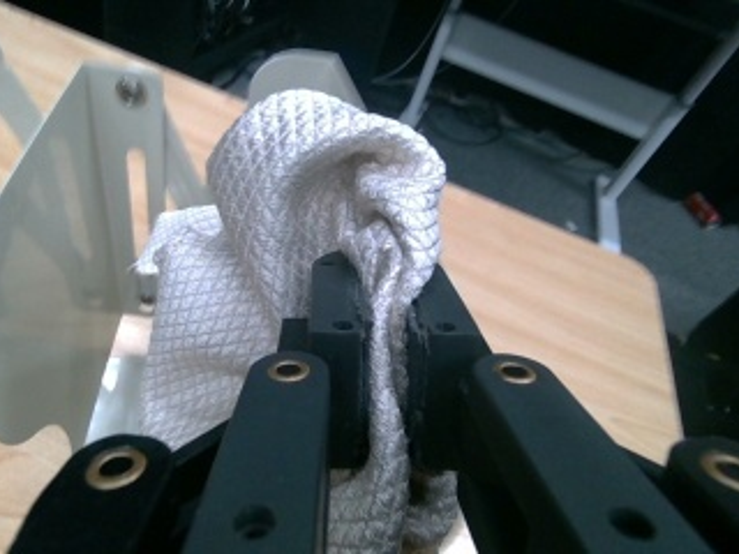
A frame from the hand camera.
Operator: From the camera's point of view, which is nearer: point (481, 151) or point (3, 231)?
Robot: Point (3, 231)
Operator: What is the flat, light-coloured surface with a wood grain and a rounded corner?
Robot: It is a wooden tabletop.
Operator: Which is the more distant of point (3, 340) and point (617, 319)?
Robot: Point (617, 319)
Operator: Point (377, 430): less than 200 millimeters from camera?
Robot: Yep
Operator: depth from camera for the white waffle-weave cloth located at (305, 231)
Use mm.
Robot: 109 millimeters
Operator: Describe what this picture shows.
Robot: A black robotic gripper is holding a pale, textured cloth above a wood-grain table, with a clear and grey stand-like object on the left and a dark, carpeted floor behind.
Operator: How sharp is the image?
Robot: Slightly soft and grainy.
